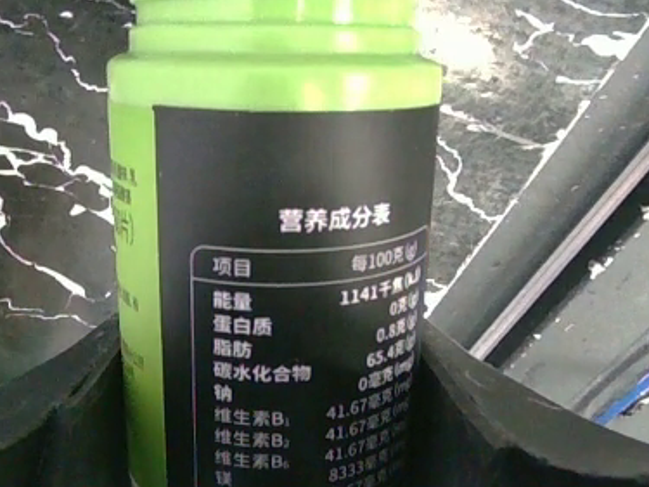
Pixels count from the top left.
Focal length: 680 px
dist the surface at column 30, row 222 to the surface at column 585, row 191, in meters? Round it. About 0.18 meters.
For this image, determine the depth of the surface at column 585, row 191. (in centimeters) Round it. 23 centimeters, roughly.
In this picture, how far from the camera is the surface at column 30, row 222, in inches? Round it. I'd estimate 8 inches.
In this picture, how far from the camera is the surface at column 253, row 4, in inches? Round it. Depth: 3 inches.
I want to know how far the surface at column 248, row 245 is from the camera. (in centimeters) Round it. The camera is 9 centimeters from the surface at column 248, row 245.
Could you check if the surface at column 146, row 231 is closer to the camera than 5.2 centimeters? no
